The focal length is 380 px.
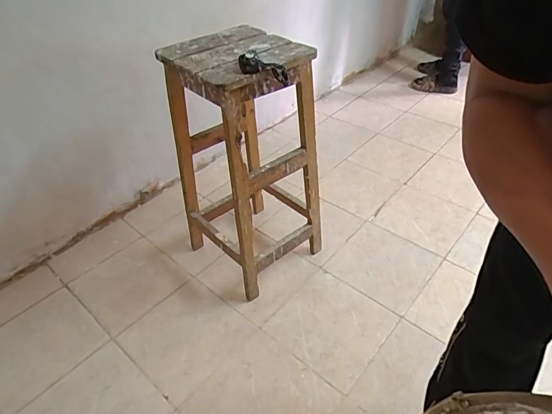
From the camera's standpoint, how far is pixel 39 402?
95.0 cm

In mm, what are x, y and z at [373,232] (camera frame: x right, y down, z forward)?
(360, 94, 1399)

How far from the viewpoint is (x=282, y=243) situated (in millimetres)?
1168

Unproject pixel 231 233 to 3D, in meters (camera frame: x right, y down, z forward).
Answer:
(-0.166, 0.101, 1.433)

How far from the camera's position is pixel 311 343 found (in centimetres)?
107.4

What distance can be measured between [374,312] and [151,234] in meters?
0.845

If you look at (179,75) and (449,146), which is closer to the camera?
(179,75)

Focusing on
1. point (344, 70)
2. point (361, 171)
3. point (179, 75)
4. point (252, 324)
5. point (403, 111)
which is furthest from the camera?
point (344, 70)

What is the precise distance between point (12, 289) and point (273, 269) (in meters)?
0.850

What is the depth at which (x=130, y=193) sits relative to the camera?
1471 millimetres

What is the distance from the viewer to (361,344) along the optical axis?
1.073 m

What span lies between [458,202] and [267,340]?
967 millimetres

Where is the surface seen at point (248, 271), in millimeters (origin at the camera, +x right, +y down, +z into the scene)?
(-80, 190, 1108)

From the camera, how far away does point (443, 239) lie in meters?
1.375

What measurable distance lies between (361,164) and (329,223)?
1.519ft

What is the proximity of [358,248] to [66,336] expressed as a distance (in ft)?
3.126

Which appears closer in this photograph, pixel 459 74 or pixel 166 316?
pixel 166 316

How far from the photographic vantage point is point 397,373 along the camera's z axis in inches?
39.40

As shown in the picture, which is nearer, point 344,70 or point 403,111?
point 403,111

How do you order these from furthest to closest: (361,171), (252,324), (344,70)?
(344,70)
(361,171)
(252,324)

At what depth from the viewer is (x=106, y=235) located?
1384 millimetres

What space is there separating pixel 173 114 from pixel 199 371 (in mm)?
695

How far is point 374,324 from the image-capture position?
1116 mm
